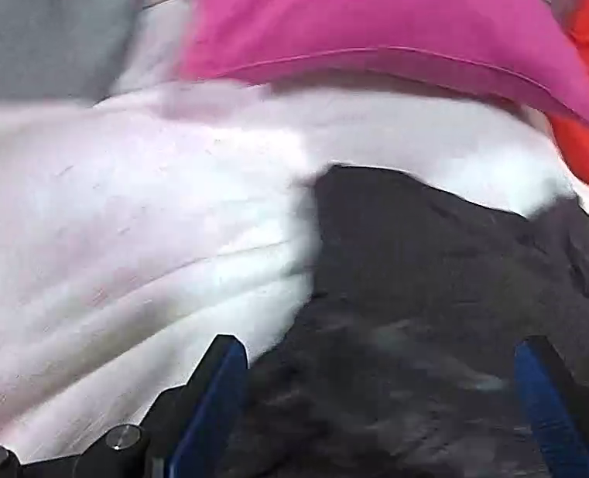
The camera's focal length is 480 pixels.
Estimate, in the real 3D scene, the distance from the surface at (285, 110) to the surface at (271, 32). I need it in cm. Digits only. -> 11.8
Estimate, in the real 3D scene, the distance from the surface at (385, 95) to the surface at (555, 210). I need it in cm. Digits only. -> 19.7
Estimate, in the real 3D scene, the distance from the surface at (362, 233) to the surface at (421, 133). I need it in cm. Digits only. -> 16.8
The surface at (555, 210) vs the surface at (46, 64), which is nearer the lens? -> surface at (46, 64)
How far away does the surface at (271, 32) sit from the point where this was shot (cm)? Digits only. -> 28.5
